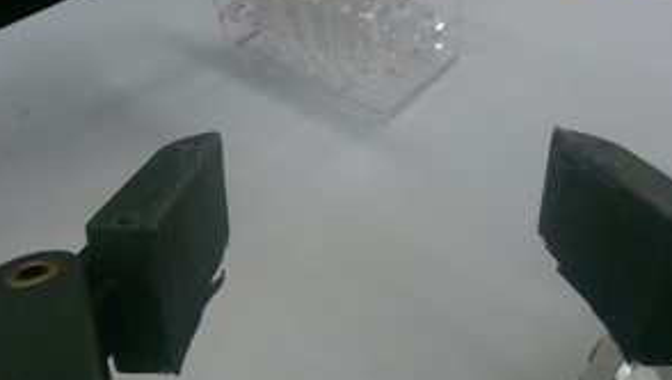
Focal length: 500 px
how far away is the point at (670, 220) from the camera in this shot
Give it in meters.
0.069 meters
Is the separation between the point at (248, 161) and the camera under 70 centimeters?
Yes
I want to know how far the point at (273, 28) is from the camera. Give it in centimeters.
33.0 centimeters
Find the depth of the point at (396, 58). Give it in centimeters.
28.4 centimeters
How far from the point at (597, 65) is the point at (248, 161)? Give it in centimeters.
22.8 centimeters
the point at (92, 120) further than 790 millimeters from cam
No
